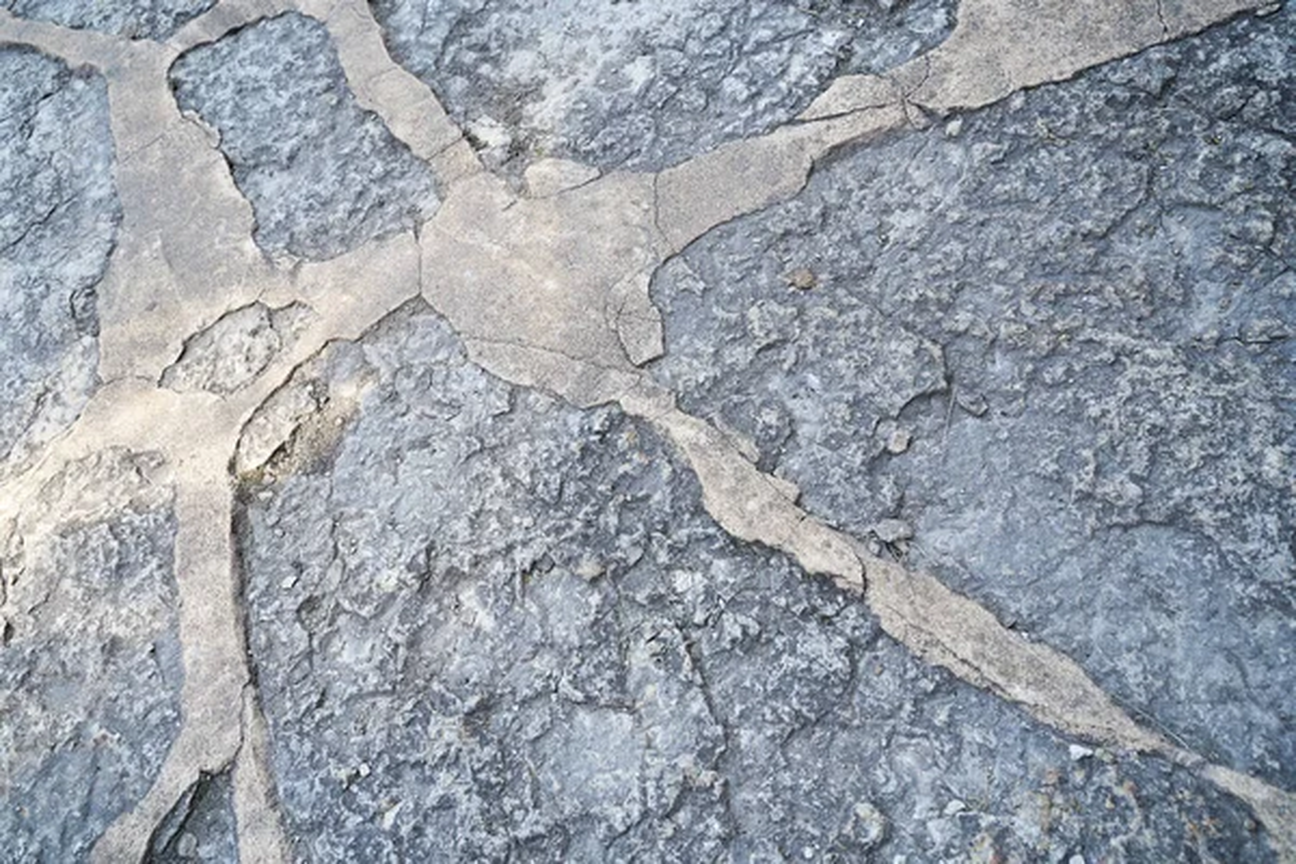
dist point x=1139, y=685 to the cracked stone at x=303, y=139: 0.88 m
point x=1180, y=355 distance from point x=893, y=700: 0.34 m
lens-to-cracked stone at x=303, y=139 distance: 1.72 m
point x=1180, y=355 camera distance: 1.43 m
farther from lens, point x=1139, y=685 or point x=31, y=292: point x=31, y=292
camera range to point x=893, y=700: 1.39 m
